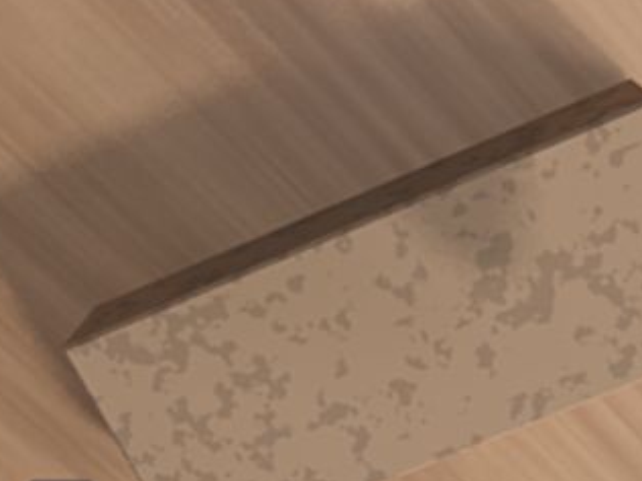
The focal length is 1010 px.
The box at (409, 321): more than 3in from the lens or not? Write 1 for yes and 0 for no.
1
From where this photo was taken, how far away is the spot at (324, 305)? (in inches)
6.6
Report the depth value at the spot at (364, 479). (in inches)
6.9
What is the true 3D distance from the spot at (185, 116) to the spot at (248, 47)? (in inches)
0.7
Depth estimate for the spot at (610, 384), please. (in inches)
6.6
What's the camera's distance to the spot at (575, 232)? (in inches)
6.3
